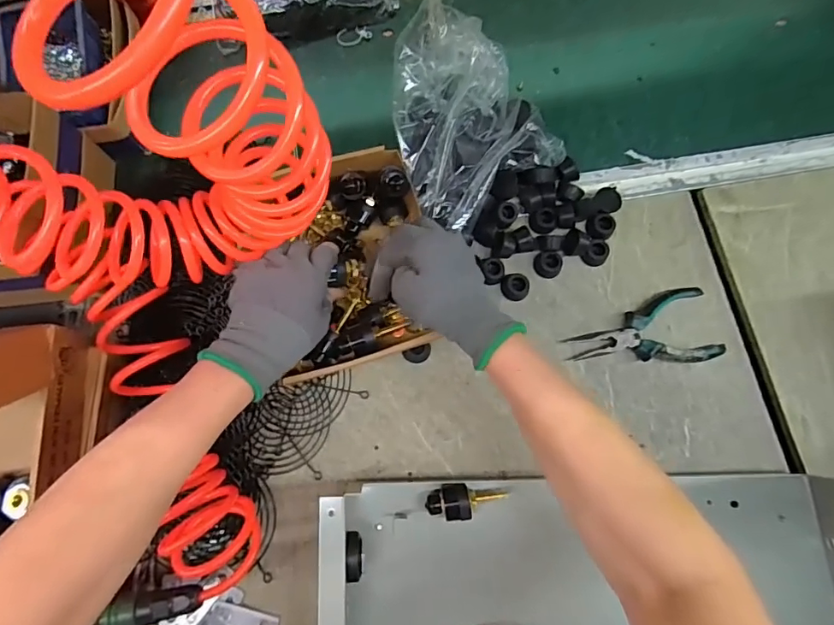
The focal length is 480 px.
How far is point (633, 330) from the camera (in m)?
0.502
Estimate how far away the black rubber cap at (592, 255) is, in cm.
53.3
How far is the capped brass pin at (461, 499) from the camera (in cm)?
45.5
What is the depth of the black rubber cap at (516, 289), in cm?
52.9
